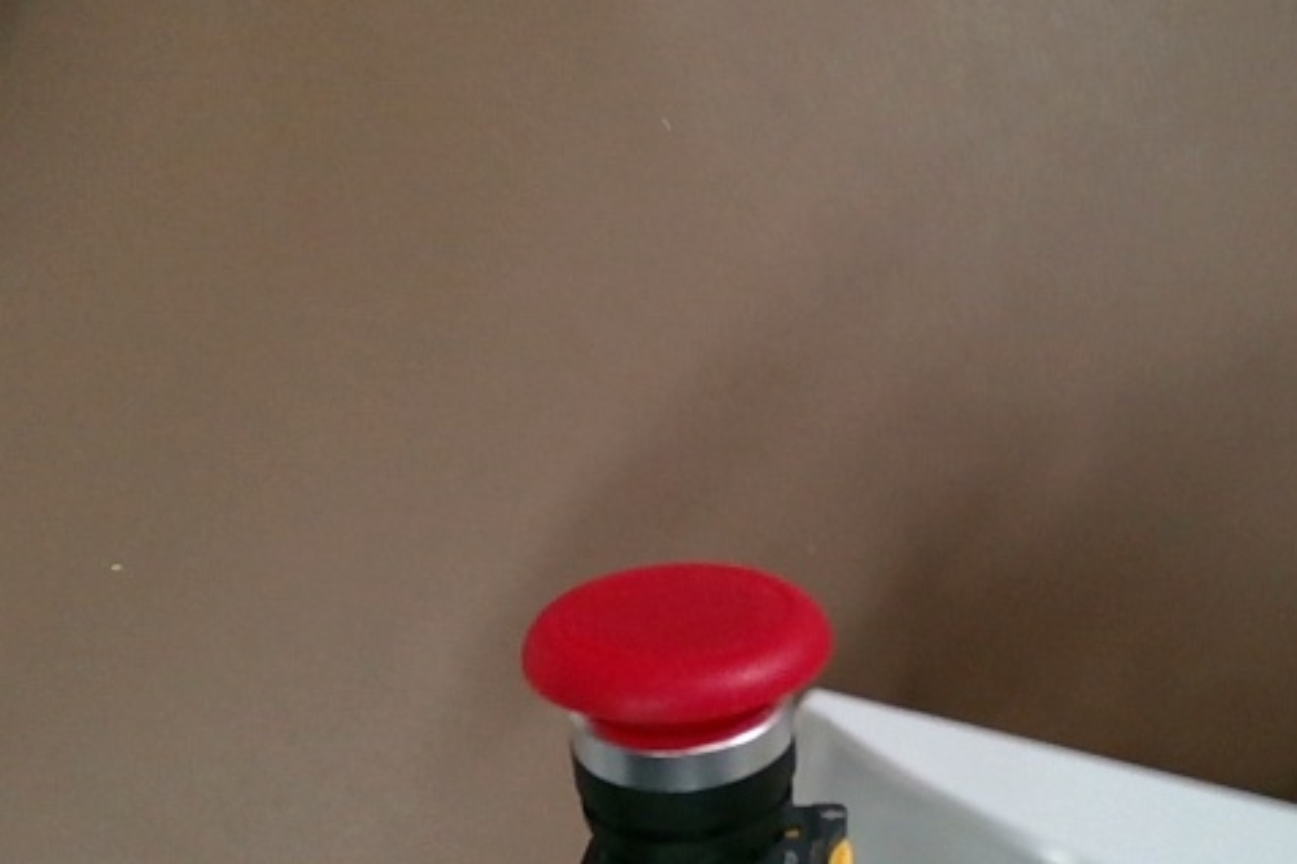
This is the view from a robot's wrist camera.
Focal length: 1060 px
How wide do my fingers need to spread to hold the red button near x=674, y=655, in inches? I'd say 1.5 inches.
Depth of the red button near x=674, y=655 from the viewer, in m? Looks like 0.130 meters.
